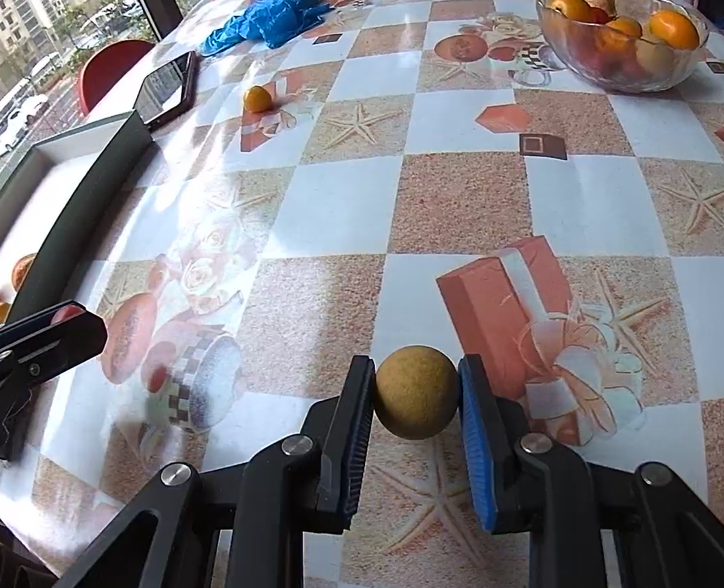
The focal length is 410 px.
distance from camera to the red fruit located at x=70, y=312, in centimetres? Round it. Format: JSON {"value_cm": 14}
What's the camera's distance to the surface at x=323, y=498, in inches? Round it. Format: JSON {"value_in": 3}
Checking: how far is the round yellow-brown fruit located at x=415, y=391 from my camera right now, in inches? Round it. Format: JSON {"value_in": 4}
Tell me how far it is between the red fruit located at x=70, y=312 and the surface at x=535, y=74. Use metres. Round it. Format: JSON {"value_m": 0.30}
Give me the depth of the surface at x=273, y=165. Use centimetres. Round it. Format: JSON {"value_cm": 23}
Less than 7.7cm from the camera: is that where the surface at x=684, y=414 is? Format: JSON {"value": false}
